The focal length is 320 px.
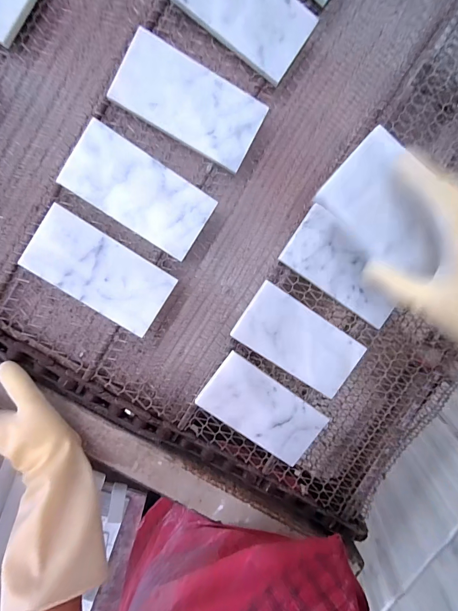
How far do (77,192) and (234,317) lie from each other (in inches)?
8.91

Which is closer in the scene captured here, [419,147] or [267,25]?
[267,25]

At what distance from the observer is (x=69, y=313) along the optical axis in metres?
0.376

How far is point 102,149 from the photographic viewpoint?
33.8 cm

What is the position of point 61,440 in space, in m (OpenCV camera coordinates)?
(-0.178, 0.143, 0.337)

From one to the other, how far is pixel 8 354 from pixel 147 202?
0.757 feet

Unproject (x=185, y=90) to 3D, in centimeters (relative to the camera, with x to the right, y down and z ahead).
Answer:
(-4.6, -23.0, 34.0)

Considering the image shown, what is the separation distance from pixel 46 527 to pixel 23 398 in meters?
0.125

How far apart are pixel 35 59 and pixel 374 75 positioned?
38.3 centimetres

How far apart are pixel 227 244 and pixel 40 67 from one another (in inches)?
10.85

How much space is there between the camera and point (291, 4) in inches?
13.41

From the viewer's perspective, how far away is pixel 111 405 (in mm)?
368

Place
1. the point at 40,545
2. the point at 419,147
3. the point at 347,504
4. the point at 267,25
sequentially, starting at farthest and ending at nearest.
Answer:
the point at 347,504, the point at 419,147, the point at 267,25, the point at 40,545

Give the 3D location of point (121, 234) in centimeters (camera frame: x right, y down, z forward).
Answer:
(-12.5, -8.2, 36.9)

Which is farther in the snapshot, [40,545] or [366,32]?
[366,32]

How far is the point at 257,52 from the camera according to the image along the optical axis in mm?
341

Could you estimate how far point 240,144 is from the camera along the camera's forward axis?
1.151ft

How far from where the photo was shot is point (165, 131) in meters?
0.347

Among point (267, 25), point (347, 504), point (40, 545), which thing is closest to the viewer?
point (40, 545)

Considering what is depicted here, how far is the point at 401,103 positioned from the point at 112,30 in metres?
0.342

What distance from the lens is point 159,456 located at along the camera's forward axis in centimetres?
39.0

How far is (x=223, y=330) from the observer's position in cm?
40.0

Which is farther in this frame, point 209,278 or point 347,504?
point 347,504
